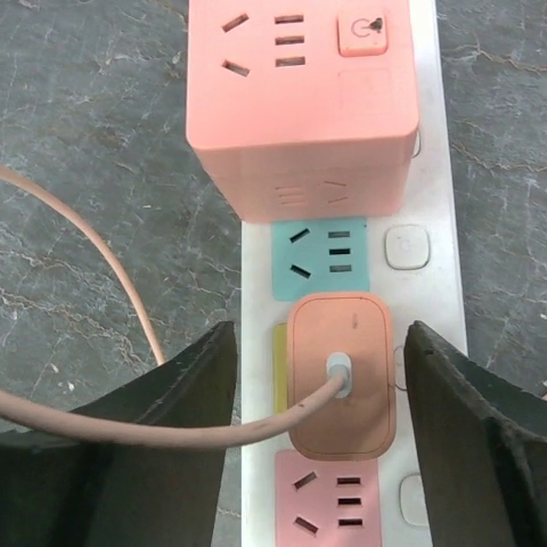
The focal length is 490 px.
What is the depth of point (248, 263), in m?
0.177
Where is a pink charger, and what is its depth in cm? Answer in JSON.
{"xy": [302, 88], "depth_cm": 12.4}
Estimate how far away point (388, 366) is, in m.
0.122
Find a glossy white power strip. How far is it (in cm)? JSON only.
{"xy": [419, 291], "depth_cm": 17.1}
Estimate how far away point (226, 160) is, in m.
0.127
